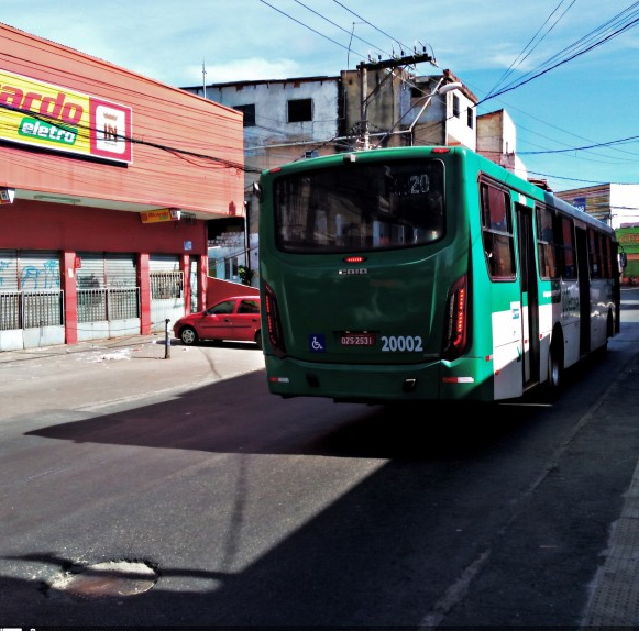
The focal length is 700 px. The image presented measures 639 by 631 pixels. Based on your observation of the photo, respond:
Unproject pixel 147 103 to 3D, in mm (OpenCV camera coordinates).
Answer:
(-5557, -6861, 22895)

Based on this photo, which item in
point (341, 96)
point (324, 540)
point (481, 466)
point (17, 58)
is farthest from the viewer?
point (341, 96)

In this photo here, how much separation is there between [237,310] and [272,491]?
46.4 feet

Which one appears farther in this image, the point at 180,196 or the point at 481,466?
the point at 180,196

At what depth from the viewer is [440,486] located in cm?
620

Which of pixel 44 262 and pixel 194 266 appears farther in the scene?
pixel 194 266

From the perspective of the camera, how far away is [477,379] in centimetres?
700

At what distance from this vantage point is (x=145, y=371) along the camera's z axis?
15.5 metres

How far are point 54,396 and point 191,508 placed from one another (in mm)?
7498

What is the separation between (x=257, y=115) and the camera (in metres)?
41.4

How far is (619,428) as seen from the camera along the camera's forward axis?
840 cm

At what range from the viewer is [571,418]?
9156 millimetres

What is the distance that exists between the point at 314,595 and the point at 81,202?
773 inches

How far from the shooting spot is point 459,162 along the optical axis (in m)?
6.98

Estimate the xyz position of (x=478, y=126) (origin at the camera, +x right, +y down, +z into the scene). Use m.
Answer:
(10.73, -12.69, 47.19)

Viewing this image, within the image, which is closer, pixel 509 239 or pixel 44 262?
pixel 509 239

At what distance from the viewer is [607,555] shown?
4.56 m

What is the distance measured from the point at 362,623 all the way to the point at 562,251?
889cm

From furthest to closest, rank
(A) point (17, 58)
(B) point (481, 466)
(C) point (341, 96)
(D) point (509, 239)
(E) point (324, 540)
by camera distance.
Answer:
1. (C) point (341, 96)
2. (A) point (17, 58)
3. (D) point (509, 239)
4. (B) point (481, 466)
5. (E) point (324, 540)

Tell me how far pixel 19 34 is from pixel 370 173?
590 inches

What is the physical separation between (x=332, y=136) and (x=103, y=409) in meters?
32.0

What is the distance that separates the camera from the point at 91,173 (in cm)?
2064

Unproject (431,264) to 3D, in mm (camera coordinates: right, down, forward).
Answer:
(1112, -507, 6965)
